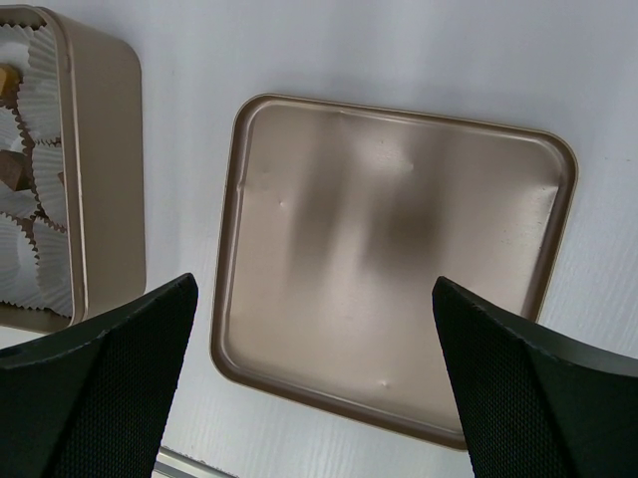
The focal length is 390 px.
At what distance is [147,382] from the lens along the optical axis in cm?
10.8

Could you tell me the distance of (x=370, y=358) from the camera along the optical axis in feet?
0.79

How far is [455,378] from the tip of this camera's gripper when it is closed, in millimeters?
59

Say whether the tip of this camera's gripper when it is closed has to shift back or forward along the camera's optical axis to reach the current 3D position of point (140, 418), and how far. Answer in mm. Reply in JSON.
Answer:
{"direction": "back", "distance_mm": 45}

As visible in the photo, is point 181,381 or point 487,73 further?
point 181,381

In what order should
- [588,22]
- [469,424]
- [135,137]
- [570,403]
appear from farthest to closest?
[135,137] > [588,22] > [469,424] > [570,403]

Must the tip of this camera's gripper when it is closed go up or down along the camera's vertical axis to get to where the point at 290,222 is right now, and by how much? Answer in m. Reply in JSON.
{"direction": "up", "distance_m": 0.028}

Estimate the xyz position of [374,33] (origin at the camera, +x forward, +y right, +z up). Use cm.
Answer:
(21.0, 2.9, 11.1)

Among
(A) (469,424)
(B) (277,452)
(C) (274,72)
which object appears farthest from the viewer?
(B) (277,452)

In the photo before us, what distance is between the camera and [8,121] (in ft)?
0.85

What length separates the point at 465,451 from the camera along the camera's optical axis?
23.4 centimetres

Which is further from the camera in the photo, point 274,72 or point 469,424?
point 274,72

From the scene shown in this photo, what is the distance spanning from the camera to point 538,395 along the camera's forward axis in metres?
0.08

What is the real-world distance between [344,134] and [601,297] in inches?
6.43

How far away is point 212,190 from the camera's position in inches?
9.87

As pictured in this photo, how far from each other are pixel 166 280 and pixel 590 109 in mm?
270

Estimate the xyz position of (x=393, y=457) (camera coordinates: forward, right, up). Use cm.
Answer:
(25.1, 4.7, -14.2)

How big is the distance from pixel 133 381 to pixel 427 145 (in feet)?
0.58

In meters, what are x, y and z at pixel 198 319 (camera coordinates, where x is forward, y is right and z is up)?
(0.270, -0.084, -0.056)

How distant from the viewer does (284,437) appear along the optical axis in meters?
0.27

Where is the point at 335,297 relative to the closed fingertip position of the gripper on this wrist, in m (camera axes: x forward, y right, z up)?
(0.091, 0.012, -0.018)

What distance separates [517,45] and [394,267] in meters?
0.13

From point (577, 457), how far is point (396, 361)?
0.17m

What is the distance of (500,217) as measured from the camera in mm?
209

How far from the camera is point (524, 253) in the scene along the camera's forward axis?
0.685 ft

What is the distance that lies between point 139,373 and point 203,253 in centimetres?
16.2

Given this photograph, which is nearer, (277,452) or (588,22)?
(588,22)
